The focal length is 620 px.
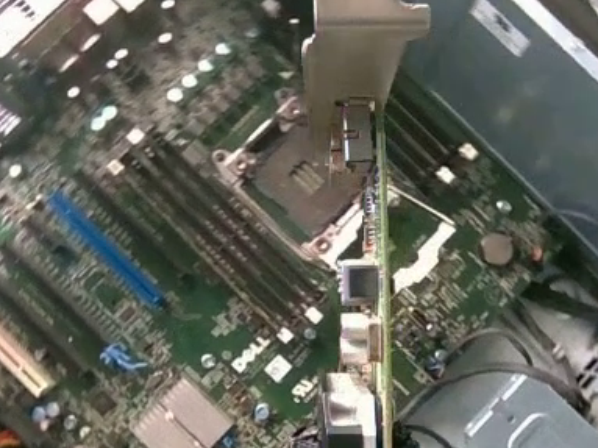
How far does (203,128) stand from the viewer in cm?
38.4

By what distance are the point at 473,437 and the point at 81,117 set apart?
0.29 m

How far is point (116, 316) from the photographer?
14.59 inches

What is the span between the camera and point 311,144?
385mm

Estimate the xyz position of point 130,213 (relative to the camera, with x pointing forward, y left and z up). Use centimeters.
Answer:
(37.7, 10.2, 0.6)

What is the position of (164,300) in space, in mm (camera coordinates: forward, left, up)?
(369, 80, -46)

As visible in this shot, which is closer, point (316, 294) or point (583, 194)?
point (583, 194)

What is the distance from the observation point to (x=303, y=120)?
1.267 ft

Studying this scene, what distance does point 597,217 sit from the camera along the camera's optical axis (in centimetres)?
33.9

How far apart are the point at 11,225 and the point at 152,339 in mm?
111

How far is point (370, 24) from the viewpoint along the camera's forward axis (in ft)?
0.43

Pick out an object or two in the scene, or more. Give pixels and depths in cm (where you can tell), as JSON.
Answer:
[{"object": "gpu", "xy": [364, 359]}, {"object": "green motherboard", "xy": [138, 248], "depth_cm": 37.6}]

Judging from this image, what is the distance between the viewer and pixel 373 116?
151 mm

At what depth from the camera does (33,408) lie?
0.36m

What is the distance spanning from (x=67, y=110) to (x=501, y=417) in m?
0.31

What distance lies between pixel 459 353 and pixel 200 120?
0.21m

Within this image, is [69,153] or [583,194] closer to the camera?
[583,194]
